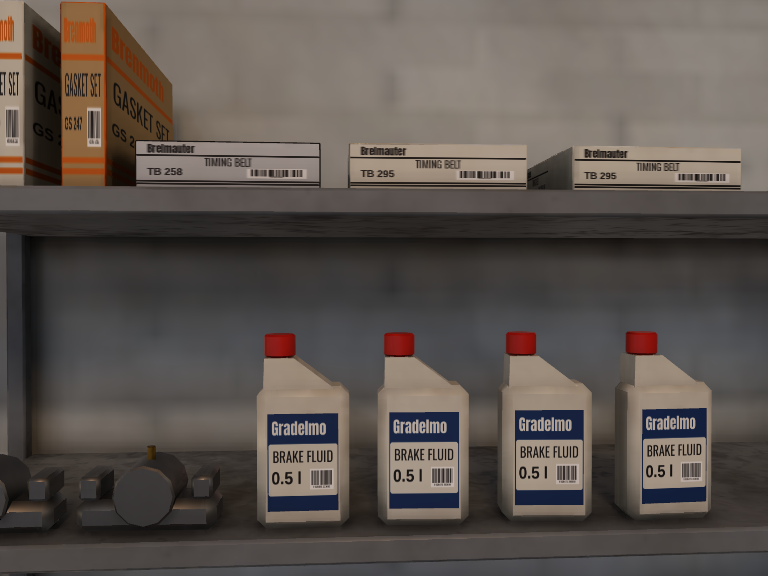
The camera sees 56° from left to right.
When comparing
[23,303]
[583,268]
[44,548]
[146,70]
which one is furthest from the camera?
[583,268]

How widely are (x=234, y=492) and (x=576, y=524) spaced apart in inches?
14.47

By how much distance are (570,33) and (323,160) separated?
1.303ft

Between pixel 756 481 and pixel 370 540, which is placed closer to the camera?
pixel 370 540

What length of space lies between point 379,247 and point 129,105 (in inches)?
15.77

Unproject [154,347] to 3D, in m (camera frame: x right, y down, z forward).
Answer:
(-0.317, 0.082, 1.006)

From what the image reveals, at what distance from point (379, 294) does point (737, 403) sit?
0.548 m

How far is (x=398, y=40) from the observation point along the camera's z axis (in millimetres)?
1024

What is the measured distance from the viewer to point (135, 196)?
2.130 ft

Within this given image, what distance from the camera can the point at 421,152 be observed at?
0.688 m

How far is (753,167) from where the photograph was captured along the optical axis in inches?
41.82

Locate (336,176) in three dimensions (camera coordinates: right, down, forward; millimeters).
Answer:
(-66, -156, 1020)

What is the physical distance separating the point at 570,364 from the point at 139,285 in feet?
2.022

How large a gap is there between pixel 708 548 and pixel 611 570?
0.399 m

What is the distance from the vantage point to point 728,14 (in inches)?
41.60

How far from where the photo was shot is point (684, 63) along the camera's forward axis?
105.3 centimetres

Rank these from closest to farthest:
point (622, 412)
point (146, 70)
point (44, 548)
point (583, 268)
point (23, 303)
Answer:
point (44, 548) → point (622, 412) → point (146, 70) → point (23, 303) → point (583, 268)

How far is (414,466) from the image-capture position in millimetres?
692

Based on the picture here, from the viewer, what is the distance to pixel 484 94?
1.033 m

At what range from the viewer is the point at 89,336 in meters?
0.999

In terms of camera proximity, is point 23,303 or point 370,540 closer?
point 370,540

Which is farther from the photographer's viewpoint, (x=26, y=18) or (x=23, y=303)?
(x=23, y=303)

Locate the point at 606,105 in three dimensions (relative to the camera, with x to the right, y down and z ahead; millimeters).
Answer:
(319, -262, 1046)
